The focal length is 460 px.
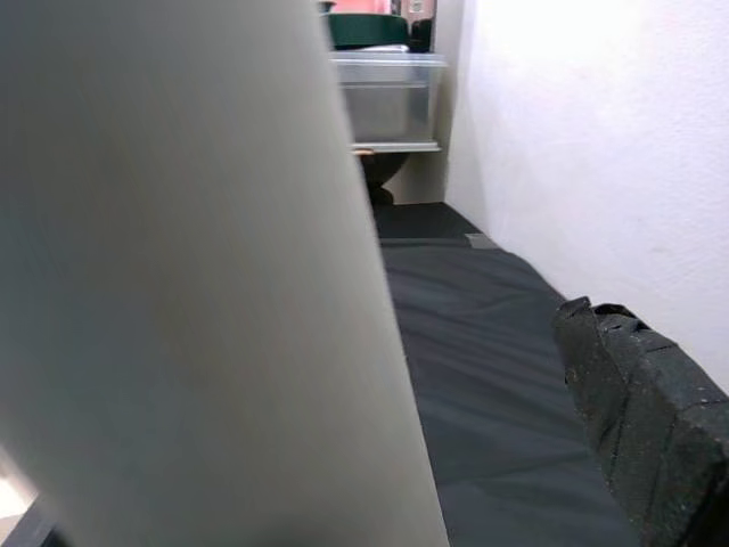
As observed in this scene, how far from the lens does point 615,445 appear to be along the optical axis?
0.074m

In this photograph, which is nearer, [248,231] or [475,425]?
[248,231]

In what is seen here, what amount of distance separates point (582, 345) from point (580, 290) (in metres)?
0.431

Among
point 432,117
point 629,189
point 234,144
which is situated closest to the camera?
point 234,144

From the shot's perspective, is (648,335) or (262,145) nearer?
(262,145)

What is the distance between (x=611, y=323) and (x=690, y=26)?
1.232ft

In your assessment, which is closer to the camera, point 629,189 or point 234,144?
point 234,144

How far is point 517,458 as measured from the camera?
0.929 ft

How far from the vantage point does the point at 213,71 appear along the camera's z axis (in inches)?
1.63

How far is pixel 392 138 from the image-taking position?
786mm

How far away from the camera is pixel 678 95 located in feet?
1.166

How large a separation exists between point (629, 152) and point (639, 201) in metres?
0.046

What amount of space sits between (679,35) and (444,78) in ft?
1.457

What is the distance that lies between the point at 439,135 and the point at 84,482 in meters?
0.789

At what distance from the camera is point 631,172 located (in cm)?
40.6

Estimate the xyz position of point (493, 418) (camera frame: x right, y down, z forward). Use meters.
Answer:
(0.089, 0.105, 0.316)

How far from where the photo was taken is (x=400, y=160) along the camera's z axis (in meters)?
0.803

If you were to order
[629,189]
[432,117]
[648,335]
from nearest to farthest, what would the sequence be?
[648,335] < [629,189] < [432,117]

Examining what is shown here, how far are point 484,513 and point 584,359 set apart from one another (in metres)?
0.200

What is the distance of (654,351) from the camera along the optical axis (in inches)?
2.90

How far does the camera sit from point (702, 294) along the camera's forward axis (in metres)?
0.343

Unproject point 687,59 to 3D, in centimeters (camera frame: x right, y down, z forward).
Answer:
(24.3, -15.6, 34.7)

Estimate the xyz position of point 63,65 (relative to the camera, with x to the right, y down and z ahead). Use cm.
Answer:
(-2.4, -1.6, 3.7)
